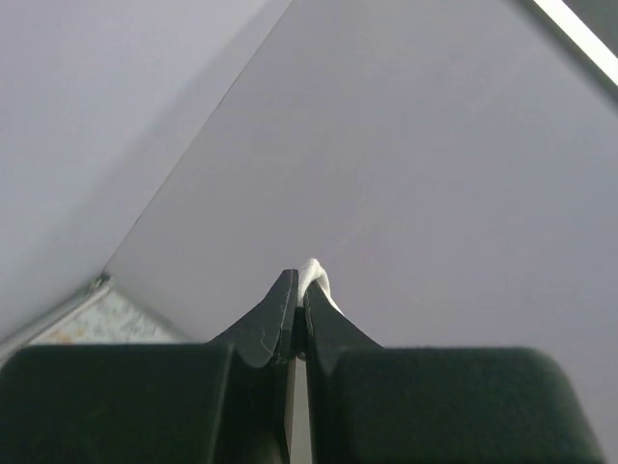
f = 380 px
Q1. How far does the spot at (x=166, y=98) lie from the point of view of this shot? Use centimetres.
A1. 57.2

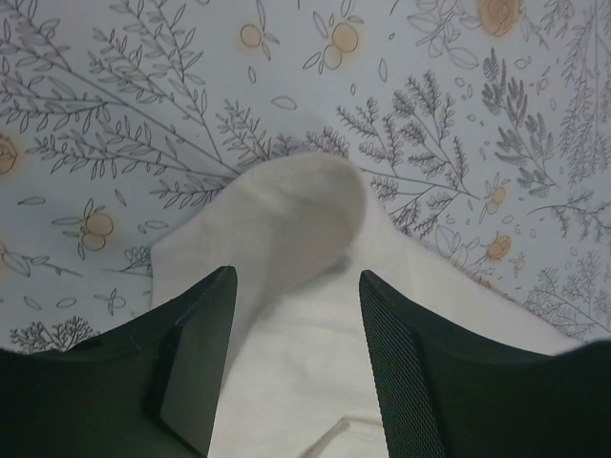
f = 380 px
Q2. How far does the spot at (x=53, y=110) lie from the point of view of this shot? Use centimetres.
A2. 13.3

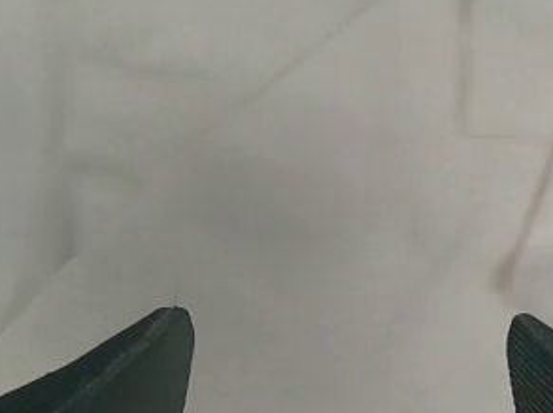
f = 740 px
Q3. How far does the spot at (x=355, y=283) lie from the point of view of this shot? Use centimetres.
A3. 25.7

